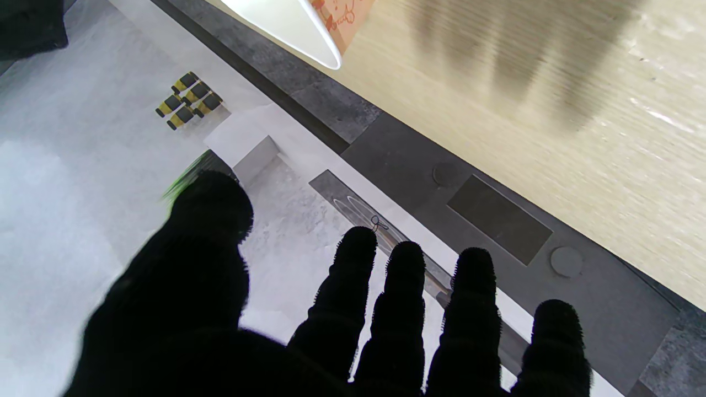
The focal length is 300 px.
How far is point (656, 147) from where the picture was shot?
15.8 cm

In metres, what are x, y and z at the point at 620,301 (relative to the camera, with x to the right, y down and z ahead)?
(0.298, 0.115, 0.340)

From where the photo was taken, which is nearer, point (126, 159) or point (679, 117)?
point (679, 117)

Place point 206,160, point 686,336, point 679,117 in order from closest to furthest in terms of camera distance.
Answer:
point 679,117 < point 686,336 < point 206,160

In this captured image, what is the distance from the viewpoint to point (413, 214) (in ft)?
1.345

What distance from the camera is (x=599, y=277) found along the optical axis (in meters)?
0.350

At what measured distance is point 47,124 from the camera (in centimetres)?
58.3

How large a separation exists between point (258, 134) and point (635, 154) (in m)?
0.457

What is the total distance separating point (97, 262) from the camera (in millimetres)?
471

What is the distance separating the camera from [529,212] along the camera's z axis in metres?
0.383

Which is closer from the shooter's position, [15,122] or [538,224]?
[538,224]

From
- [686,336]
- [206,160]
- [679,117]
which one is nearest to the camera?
[679,117]

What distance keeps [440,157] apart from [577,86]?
266mm

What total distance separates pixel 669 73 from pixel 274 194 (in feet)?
1.390

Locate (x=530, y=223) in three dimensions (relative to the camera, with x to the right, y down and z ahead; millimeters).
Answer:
(215, 27, 380)

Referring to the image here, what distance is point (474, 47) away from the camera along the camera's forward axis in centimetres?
17.9

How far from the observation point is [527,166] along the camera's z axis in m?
0.272

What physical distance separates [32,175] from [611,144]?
2.786ft

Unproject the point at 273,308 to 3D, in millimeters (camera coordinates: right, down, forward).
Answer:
(-118, 145, 408)

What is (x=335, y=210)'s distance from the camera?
1.415 feet

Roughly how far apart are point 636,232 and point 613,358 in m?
0.178

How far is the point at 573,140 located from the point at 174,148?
555 millimetres

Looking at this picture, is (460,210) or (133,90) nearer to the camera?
(460,210)
